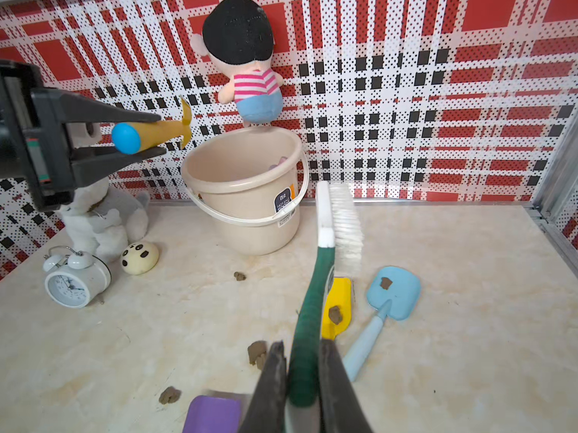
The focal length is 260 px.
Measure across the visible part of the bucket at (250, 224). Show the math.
Real size ≈ 24.8 cm
Opposite edges: (231, 131), (273, 251)
Apparent size = √((273 − 231)² + (251 − 131)²) = 127 px
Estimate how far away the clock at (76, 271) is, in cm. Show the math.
Real size ≈ 10.1 cm
Opposite edges: (67, 306), (82, 252)
Apparent size = √((82 − 67)² + (306 − 252)²) = 56 px
Distance from the camera = focal length × real size ÷ apparent size = 260 × 10.1 ÷ 56 = 46.9 cm
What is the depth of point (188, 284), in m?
0.491
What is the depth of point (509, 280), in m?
0.419
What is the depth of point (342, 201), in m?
0.181
